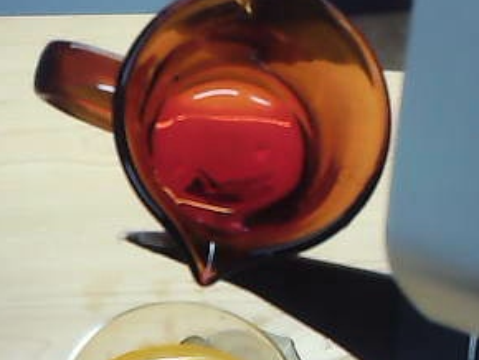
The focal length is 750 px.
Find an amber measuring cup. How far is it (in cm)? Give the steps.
Location: (243, 108)
Opposite edges: (123, 166), (381, 68)
Size in pixels = sqrt((381 - 123)^2 + (166 - 68)^2) = 276 px
Actual size ≈ 5.7 cm
Distance = focal length * actual size / size in pixels = 750 * 5.7 / 276 = 15.5 cm
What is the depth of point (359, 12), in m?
0.169
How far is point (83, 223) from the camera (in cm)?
51.6
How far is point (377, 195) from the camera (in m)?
0.570
